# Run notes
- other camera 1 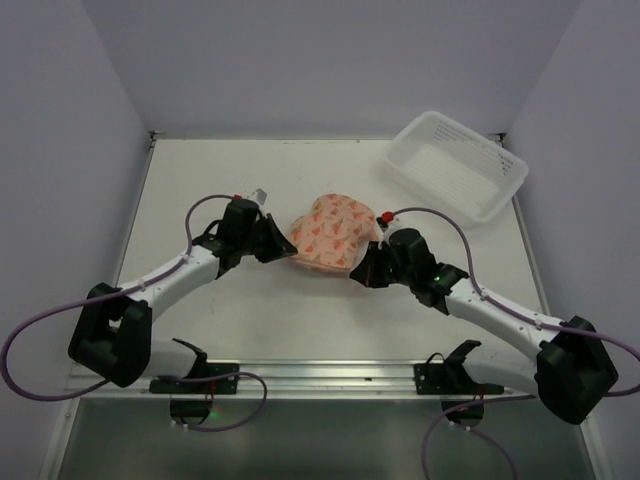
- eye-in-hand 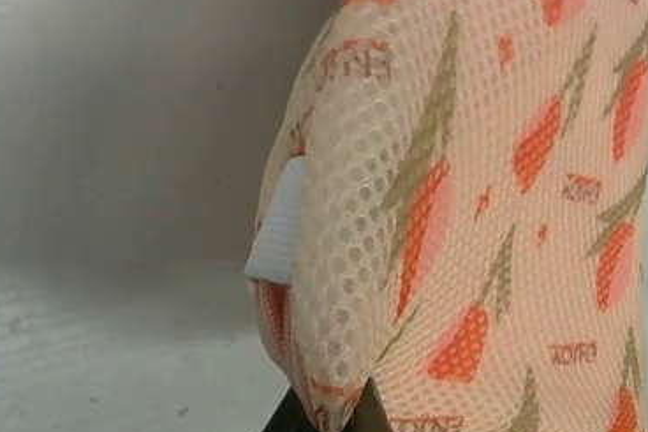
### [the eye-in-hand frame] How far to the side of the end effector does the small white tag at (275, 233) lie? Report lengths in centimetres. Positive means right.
-1.1

